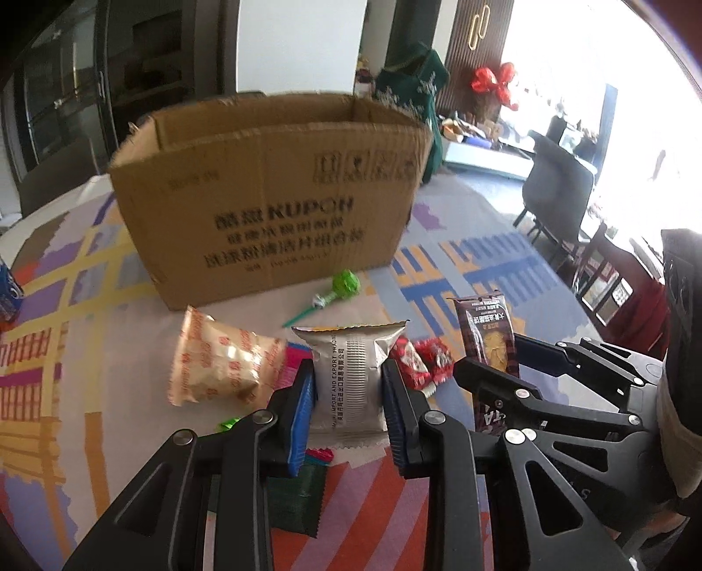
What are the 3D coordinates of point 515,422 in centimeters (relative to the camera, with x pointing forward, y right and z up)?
(9.3, 7.4, -5.5)

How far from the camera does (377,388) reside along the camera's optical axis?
0.351ft

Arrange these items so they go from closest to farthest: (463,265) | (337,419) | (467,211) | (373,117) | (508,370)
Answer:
(337,419) < (508,370) < (373,117) < (463,265) < (467,211)

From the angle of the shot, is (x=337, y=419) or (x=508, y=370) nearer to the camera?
(x=337, y=419)

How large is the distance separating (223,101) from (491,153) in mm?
2669

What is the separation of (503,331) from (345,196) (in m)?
0.145

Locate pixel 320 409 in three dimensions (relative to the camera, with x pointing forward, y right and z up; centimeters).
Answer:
(10.6, -1.2, -4.6)

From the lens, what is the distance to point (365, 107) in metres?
0.239

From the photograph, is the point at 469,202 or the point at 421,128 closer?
the point at 421,128

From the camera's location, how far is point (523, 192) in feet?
3.894

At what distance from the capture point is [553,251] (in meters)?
1.643

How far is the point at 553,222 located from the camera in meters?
1.048

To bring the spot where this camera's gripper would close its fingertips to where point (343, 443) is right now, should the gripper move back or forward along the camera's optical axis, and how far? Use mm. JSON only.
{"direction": "back", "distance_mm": 19}

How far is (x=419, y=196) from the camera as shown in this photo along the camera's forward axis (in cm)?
39.4

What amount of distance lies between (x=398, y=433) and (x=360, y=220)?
0.575 feet

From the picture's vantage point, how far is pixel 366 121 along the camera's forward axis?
0.249 metres

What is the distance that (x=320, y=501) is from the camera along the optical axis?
13.7cm

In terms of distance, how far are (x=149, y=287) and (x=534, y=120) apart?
387.8 centimetres

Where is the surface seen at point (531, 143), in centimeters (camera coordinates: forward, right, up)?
(252.0, 245.0, 205.8)

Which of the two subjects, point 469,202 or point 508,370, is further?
point 469,202

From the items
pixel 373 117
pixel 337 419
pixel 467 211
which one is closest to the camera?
pixel 337 419

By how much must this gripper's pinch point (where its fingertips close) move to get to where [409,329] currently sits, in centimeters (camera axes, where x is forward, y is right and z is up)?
(10.8, 5.6, 0.7)

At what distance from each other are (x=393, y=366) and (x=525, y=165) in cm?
330.5

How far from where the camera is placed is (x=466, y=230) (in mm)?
356

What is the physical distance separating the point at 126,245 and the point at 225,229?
0.229 meters

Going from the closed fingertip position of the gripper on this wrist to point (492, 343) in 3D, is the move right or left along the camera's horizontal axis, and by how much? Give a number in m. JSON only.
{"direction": "right", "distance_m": 0.089}

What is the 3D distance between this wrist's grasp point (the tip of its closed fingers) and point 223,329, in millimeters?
93
